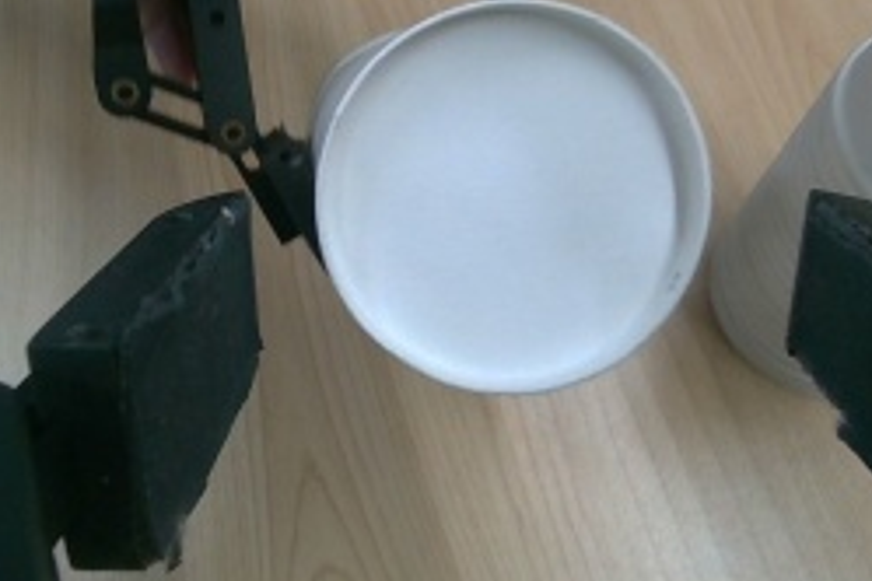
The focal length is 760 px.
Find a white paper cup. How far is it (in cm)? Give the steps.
Pixel: (513, 187)
Endpoints: (316, 196), (709, 196)
Size in pixels = 709 − 316 = 393 px
Physical size ≈ 7.7 cm
Depth = focal length × physical size / size in pixels = 760 × 7.7 / 393 = 14.9 cm
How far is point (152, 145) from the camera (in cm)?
28.9
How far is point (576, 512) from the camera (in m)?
0.23
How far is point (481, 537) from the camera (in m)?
0.22
